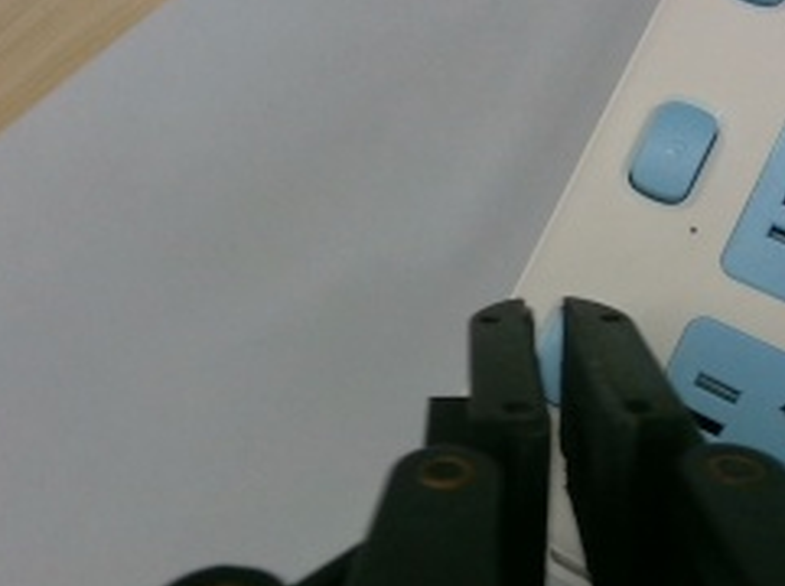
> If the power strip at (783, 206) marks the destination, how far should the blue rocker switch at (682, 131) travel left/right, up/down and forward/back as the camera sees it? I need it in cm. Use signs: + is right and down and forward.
(1.7, 1.4, -0.5)
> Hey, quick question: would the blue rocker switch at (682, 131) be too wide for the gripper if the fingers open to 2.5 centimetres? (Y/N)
N
